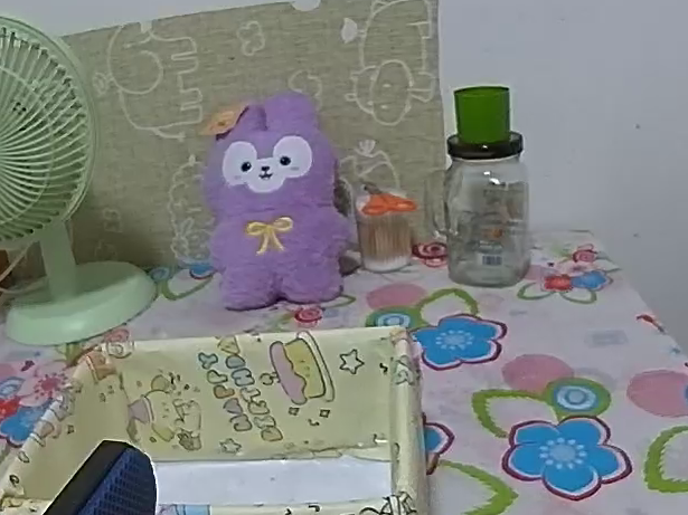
i need to know: does the purple plush toy go farther from the camera or closer to the camera when it's moved to the pale yellow cartoon-print fabric box at pixel (285, 447)?
closer
Is the width of the purple plush toy too great for fingers that open to 300 mm?
no
Picture-wise, is the purple plush toy up or down from the pale yellow cartoon-print fabric box at pixel (285, 447)?
up
